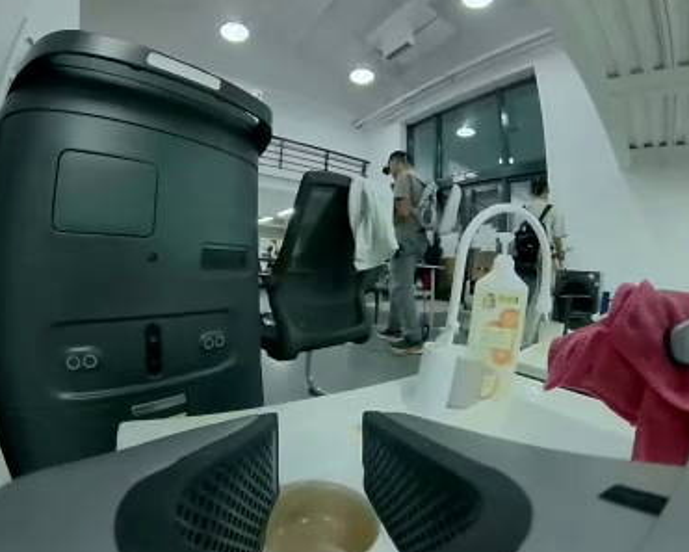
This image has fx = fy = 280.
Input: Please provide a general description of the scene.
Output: A dark gripper extends over a white surface on which a pump bottle and a white mug stand, with a red cloth to the right. A large dark machine-like object and a black office chair occupy the left and centre. In the background, people wearing backpacks stand in a room with white walls, ceiling lights and large windows.
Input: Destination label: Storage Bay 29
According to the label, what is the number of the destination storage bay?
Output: Storage Bay 29
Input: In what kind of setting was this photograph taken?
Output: An indoor office or workshop space
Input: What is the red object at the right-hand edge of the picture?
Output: It is a piece of red cloth that resembles a towel.
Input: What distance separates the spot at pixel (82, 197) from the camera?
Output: 11.6 inches
